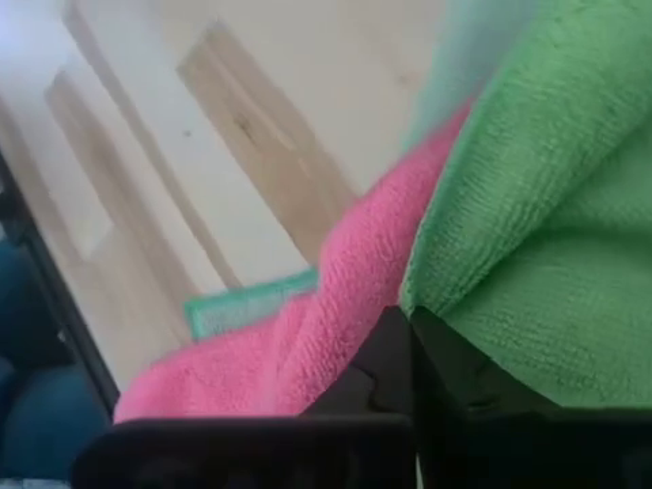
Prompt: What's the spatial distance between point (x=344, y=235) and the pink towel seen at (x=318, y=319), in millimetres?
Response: 28 millimetres

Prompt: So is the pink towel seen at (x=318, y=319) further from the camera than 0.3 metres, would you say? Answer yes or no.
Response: no

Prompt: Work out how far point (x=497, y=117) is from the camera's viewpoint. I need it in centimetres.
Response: 11.6 centimetres

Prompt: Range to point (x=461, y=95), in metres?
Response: 0.155 metres

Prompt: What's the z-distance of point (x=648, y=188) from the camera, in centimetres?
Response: 12.6 centimetres

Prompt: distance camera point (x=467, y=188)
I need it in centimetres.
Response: 11.7 centimetres

